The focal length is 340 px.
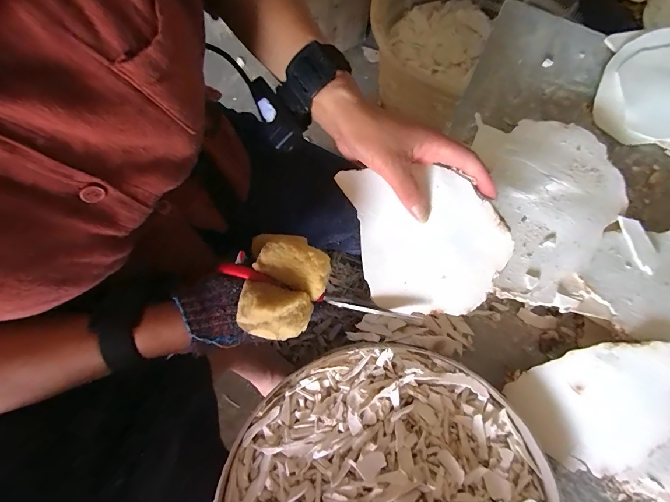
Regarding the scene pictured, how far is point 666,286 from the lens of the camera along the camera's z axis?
0.330 meters

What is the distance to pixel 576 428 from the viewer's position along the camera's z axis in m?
0.333

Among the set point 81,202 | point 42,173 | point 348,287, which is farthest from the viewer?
point 348,287

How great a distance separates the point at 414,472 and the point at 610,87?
50.0 cm

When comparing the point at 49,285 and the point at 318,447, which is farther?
the point at 318,447

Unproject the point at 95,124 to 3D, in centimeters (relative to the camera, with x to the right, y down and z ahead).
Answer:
(-13.2, -7.0, 18.7)

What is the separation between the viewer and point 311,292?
0.883 feet

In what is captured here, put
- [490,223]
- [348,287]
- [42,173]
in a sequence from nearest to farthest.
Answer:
1. [42,173]
2. [490,223]
3. [348,287]

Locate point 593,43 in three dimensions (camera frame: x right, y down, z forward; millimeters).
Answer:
(339, -271, 442)

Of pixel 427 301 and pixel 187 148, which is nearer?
pixel 187 148

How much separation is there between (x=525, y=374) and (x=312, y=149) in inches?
15.77

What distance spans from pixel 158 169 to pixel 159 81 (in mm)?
63

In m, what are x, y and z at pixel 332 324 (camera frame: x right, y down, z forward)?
(-0.005, 0.157, 0.720)

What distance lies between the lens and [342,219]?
0.529m

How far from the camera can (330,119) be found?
0.298m

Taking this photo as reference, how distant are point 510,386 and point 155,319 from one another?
34.3cm

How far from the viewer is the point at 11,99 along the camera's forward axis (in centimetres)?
15.6

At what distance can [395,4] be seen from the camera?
0.996 metres

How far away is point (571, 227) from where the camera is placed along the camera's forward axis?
1.171 feet

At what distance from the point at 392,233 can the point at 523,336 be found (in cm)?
20.0

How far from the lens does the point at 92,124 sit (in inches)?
7.32

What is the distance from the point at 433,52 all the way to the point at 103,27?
99.9 cm

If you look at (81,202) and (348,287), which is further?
(348,287)
